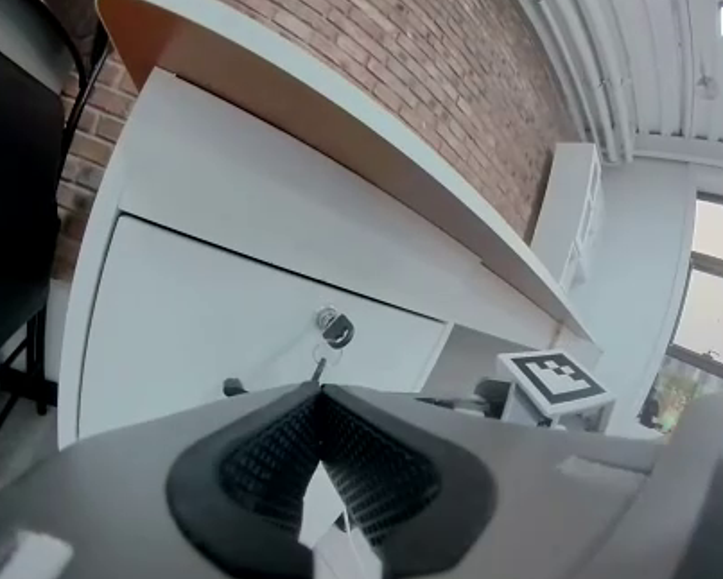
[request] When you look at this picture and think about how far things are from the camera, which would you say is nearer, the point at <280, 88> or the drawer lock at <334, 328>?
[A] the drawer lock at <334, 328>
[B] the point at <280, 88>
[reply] B
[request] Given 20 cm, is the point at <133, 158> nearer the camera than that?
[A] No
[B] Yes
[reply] B
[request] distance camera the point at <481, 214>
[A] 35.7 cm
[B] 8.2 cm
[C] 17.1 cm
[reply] C
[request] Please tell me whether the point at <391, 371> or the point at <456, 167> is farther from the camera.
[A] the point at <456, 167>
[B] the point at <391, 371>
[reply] A
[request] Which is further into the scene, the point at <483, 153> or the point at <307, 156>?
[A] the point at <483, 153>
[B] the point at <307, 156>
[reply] A
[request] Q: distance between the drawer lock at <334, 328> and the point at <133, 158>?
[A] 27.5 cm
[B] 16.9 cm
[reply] B
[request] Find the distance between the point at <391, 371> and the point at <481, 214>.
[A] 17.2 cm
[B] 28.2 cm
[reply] A
